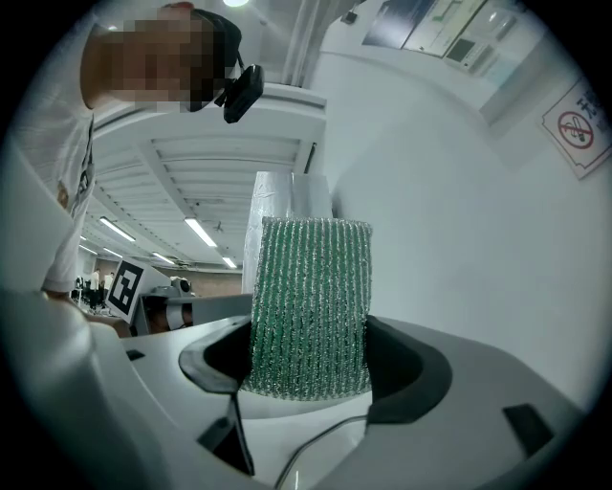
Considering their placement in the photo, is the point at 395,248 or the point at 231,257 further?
the point at 231,257

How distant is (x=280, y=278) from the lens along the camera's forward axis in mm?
99

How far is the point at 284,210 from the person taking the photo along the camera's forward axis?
589 millimetres

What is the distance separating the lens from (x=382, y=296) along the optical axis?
389 mm

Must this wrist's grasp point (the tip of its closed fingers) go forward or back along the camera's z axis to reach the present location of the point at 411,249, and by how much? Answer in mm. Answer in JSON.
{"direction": "forward", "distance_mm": 202}

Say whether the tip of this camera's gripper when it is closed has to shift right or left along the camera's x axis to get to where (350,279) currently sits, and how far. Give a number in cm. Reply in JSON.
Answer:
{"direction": "right", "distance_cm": 3.7}

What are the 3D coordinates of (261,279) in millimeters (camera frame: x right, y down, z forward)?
(-33, 25, 99)

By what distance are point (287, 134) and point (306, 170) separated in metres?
0.519

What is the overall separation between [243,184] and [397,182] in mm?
2025

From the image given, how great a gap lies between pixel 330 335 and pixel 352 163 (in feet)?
2.302

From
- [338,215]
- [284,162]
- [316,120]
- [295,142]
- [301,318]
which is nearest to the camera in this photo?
[301,318]

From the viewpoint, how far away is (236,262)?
4.947m

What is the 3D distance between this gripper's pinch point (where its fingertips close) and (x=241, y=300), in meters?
0.063

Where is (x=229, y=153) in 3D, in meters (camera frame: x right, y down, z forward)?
(-0.913, -1.054, 1.378)

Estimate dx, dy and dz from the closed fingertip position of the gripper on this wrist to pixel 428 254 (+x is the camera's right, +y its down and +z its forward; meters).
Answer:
(0.272, -0.033, 0.155)

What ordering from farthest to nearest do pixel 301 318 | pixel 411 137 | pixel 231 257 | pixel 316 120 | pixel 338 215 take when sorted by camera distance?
pixel 231 257 → pixel 316 120 → pixel 338 215 → pixel 411 137 → pixel 301 318

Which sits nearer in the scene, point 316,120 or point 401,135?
point 401,135

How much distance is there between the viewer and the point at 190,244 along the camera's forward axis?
3348 millimetres

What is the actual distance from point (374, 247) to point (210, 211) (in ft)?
9.138

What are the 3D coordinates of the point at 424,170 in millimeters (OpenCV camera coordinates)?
(279, -178, 269)

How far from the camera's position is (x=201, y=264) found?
15.129ft

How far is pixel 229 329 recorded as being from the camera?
7.0 cm

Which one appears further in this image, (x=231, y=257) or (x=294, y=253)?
(x=231, y=257)

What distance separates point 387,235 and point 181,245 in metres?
4.883

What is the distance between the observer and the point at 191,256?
425.2cm

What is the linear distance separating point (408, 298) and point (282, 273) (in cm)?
34.8

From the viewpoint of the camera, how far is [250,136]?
1.236 m
